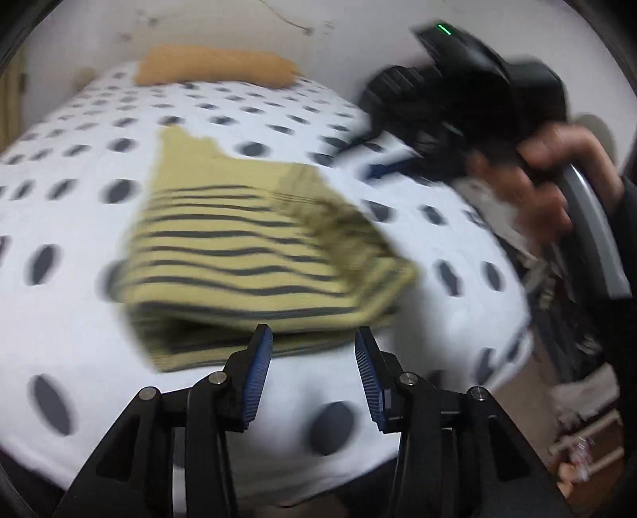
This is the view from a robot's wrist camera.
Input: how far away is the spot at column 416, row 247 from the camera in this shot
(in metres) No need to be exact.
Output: around 0.32 metres
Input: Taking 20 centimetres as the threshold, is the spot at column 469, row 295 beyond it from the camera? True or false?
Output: true
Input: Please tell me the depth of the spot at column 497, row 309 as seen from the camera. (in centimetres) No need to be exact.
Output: around 30 centimetres
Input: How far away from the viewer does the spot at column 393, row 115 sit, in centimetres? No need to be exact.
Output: around 14 centimetres
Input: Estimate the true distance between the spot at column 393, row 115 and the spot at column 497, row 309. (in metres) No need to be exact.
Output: around 0.33 metres
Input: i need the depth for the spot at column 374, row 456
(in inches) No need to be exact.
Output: around 6 inches
